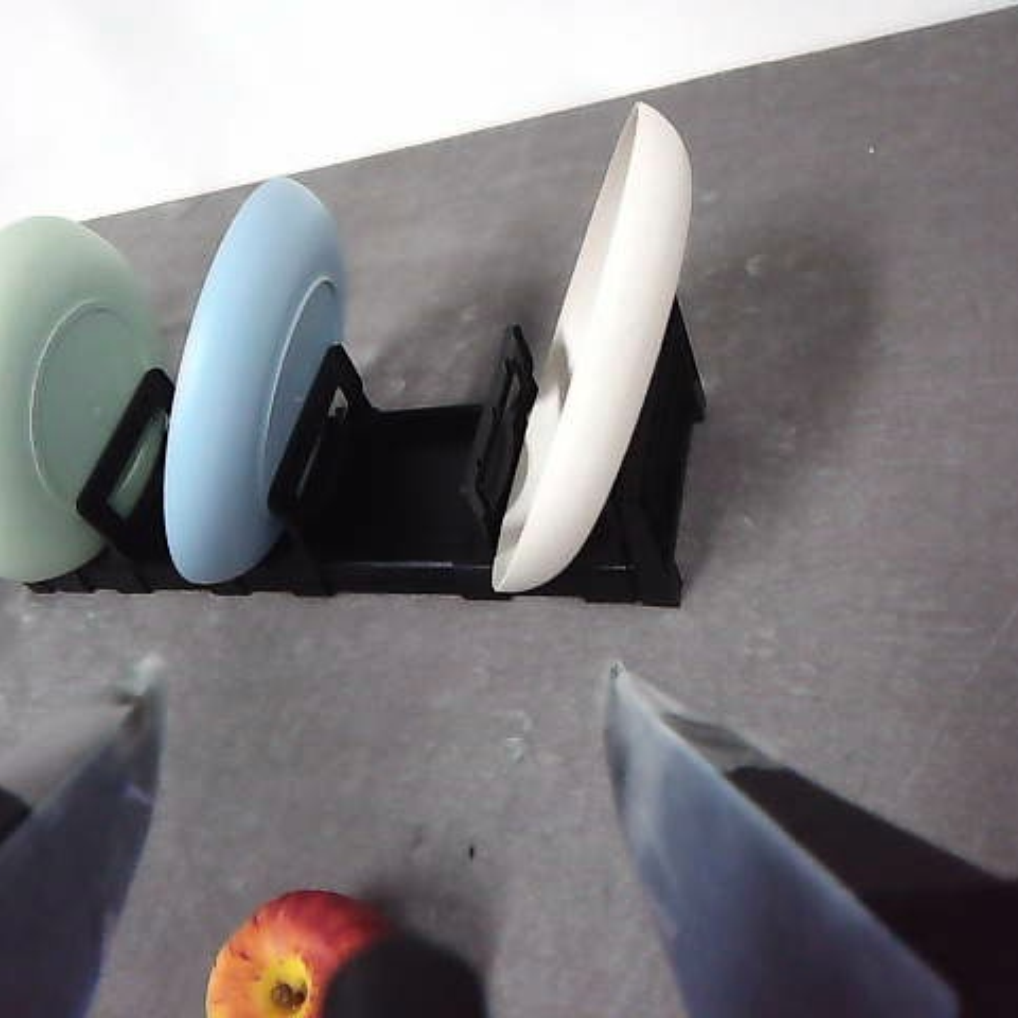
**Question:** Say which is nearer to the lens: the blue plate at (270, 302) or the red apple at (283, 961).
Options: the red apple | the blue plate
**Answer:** the red apple

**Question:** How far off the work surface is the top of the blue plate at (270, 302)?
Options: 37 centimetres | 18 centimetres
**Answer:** 18 centimetres

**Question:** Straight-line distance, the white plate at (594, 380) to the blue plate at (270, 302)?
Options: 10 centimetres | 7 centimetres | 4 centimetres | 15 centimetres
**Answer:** 15 centimetres

